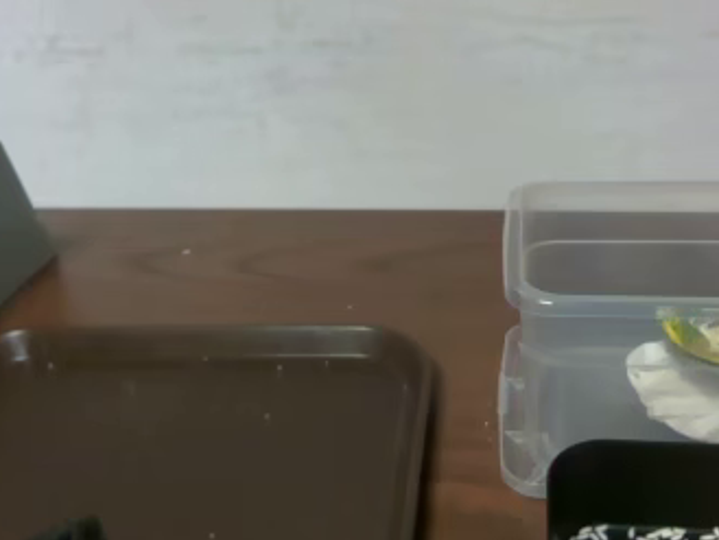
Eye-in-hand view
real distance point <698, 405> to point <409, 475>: 13.8 centimetres.
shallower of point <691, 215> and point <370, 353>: Point <691, 215>.
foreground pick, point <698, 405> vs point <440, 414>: Point <698, 405>.
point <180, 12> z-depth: 59.4 centimetres.
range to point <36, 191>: 70.4 centimetres.
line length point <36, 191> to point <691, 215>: 58.8 centimetres.
